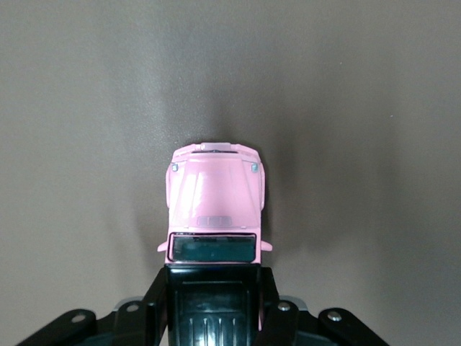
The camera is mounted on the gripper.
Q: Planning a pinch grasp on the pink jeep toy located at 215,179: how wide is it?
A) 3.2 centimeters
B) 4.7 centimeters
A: B)
